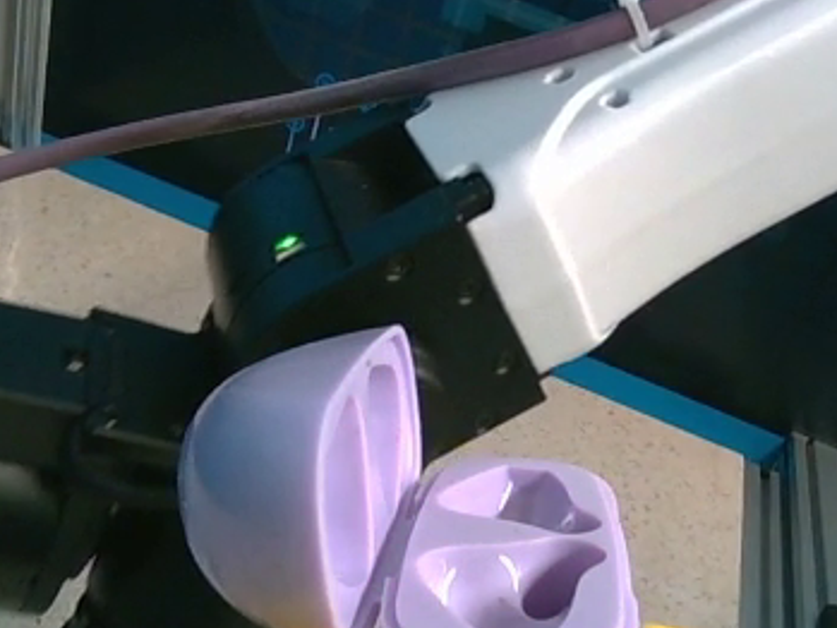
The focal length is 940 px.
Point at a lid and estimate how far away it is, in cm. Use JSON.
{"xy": [303, 454], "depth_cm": 7.1}
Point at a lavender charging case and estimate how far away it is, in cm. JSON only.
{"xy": [488, 569], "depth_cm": 7.9}
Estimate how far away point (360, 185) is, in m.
0.214
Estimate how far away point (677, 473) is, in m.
0.666
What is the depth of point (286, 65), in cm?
75.4
